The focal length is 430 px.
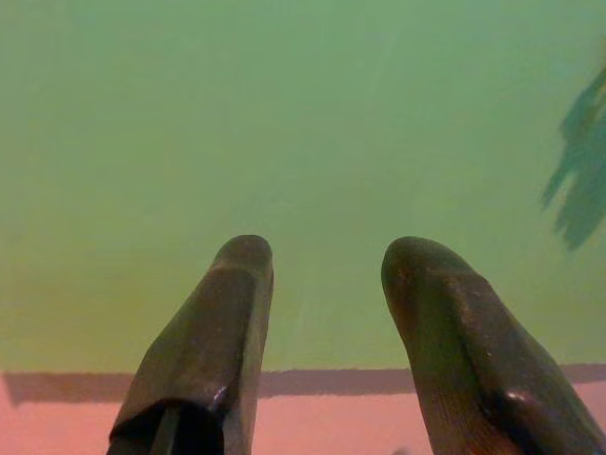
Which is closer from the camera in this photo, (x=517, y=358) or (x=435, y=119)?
(x=517, y=358)

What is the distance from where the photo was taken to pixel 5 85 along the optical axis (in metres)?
0.154

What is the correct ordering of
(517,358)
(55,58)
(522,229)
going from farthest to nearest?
(522,229)
(55,58)
(517,358)

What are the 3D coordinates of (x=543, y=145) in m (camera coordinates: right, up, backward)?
(0.115, 0.039, -0.204)

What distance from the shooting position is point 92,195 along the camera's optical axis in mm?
184

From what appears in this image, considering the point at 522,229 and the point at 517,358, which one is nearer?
the point at 517,358

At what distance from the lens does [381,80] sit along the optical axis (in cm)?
17.5

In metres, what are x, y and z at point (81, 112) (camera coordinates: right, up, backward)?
(-0.086, 0.045, -0.163)

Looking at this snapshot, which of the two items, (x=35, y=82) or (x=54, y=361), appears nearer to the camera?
(x=35, y=82)

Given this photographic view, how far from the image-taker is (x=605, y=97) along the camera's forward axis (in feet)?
0.634

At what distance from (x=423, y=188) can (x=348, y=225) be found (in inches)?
1.61

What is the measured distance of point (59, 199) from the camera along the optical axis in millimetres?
183

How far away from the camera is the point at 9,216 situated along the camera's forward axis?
0.604 ft

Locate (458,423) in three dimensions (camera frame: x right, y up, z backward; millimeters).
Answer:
(23, -29, -65)

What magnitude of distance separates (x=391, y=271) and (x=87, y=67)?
13.4 centimetres

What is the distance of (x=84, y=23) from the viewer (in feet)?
0.478

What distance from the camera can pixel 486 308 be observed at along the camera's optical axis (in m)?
0.068

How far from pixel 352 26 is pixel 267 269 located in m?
0.113

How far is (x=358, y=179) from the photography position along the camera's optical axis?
201mm

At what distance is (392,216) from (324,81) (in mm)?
78

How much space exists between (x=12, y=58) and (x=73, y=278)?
103mm

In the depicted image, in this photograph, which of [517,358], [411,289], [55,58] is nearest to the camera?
[517,358]

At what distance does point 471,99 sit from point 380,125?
0.137 feet
